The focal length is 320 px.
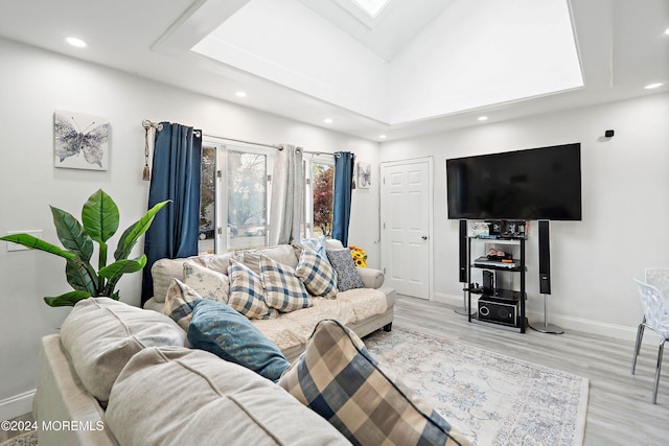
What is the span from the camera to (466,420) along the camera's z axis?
2.07m

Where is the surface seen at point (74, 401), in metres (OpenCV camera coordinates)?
(-0.69, 0.47, 0.86)

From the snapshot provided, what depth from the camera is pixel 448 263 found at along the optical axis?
464 cm

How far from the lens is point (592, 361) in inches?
113

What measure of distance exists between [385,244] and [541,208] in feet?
7.57

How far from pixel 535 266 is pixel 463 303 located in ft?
3.41

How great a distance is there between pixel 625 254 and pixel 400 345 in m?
2.57

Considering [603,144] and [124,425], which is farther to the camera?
[603,144]

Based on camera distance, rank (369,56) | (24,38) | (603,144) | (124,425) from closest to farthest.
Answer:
(124,425) → (24,38) → (603,144) → (369,56)

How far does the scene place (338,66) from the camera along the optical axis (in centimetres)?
371

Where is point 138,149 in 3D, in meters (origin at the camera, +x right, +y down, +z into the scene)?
(-1.66, -0.62, 2.75)

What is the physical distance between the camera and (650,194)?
3268 millimetres

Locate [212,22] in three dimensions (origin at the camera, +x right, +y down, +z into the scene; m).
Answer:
(-0.76, -1.25, 2.02)

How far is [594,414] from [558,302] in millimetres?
1908

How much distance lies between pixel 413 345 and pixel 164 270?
236cm

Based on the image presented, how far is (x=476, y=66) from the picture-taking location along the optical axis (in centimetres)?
376

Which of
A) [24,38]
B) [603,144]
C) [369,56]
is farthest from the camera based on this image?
[369,56]

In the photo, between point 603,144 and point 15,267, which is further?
point 603,144

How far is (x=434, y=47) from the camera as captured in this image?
4.05m

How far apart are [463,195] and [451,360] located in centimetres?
224

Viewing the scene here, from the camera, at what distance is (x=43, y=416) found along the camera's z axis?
1086 mm

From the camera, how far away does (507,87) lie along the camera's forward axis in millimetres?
3533

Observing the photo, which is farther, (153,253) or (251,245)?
(251,245)
